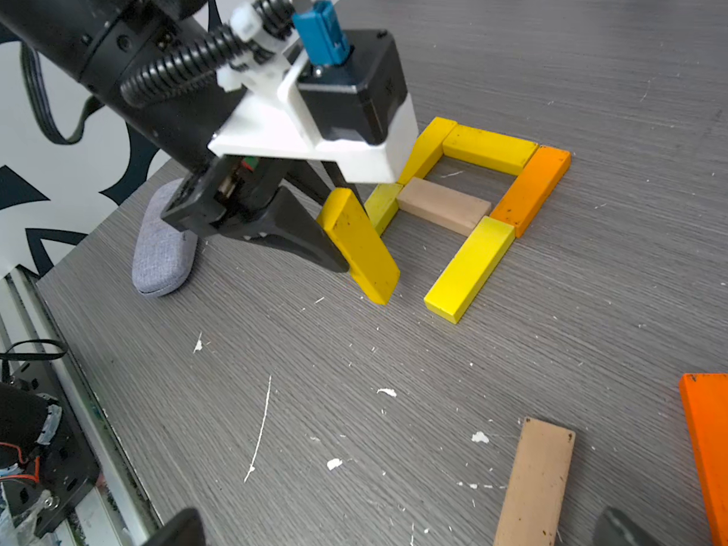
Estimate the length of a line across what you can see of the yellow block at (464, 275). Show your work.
Real size ≈ 9.0 cm
Edges: (438, 314), (501, 222)
Size in the image = √((501 − 438)² + (314 − 222)²) = 112 px
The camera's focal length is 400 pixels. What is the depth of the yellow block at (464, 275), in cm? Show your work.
Distance = focal length × real size ÷ size in the image = 400 × 9.0 ÷ 112 = 32.1 cm
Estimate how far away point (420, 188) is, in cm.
38.2
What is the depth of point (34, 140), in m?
0.54
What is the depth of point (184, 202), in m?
0.20
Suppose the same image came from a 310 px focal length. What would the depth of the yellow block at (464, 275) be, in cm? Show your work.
Distance = focal length × real size ÷ size in the image = 310 × 9.0 ÷ 112 = 24.9 cm
